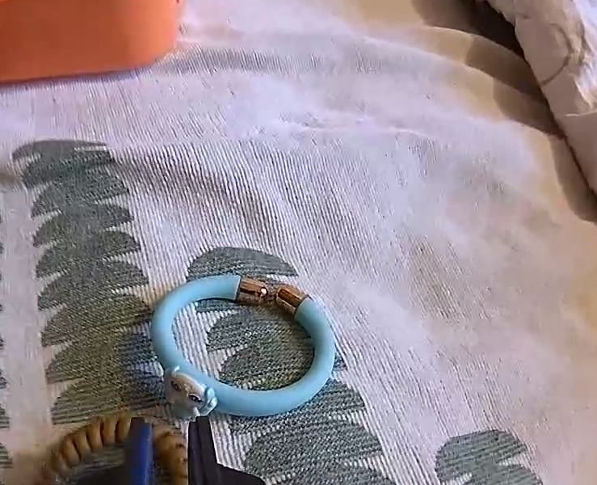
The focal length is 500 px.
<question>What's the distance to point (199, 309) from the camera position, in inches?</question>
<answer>Point (199, 309) sits about 7.2 in away.</answer>
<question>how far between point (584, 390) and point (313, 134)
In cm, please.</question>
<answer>I'd say 17.7 cm.</answer>
